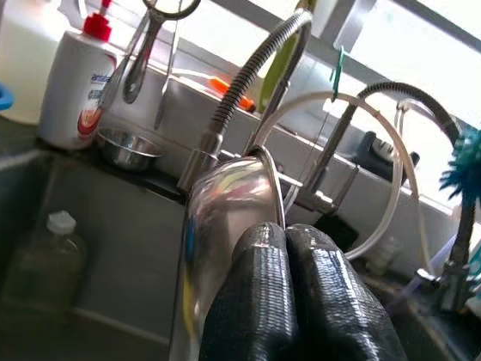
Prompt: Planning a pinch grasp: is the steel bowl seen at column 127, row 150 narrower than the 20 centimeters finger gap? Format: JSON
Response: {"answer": true}

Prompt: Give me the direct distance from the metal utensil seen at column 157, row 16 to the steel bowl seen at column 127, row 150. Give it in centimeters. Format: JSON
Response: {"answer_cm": 17.9}

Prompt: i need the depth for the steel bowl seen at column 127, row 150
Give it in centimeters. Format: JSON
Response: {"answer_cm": 44.2}

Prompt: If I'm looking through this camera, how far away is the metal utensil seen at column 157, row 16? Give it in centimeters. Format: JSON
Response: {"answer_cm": 44.2}

